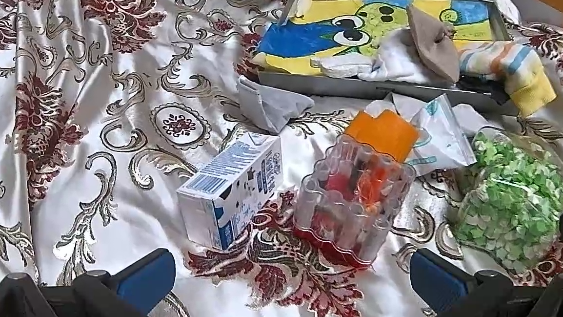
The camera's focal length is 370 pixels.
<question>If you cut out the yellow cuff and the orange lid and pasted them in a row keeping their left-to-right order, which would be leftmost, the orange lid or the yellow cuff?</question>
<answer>The orange lid.</answer>
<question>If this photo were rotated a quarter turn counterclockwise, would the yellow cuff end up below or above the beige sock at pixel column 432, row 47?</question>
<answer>Above.</answer>
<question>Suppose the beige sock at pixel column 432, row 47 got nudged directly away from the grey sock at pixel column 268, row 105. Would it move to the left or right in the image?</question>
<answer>Right.</answer>
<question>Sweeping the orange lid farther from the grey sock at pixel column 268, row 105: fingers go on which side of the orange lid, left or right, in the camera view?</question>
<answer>Left.</answer>
